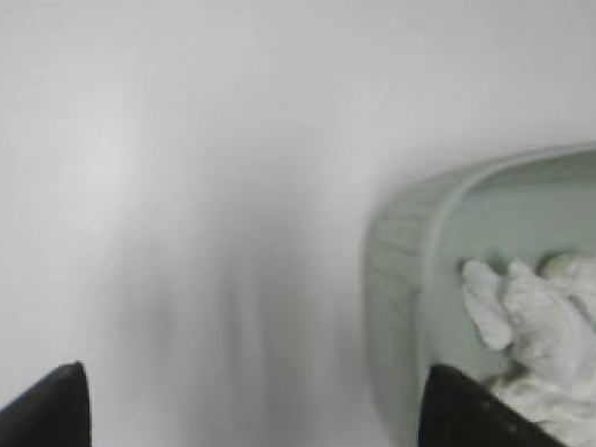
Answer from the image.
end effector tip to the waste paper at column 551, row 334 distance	19 cm
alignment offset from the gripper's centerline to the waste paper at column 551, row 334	14 cm to the right / 5 cm down
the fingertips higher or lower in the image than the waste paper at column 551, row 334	lower
